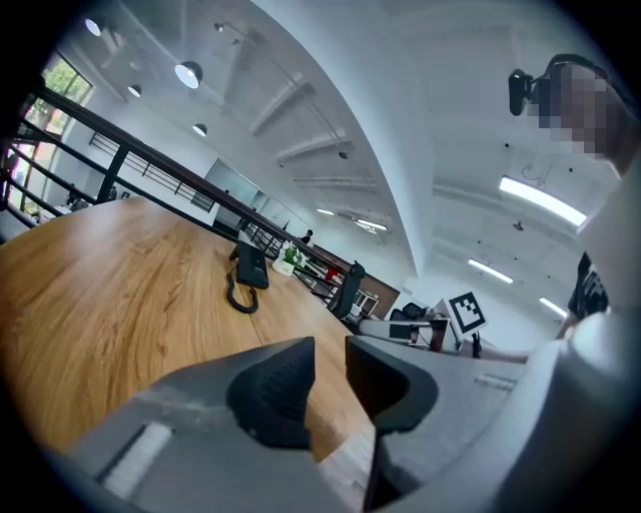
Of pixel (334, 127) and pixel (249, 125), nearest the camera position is pixel (334, 127).
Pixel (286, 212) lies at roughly 6.2 meters from the camera.
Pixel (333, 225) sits 6.7 meters from the camera.
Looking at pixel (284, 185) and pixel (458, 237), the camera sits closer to pixel (458, 237).
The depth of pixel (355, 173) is 3.6 meters.
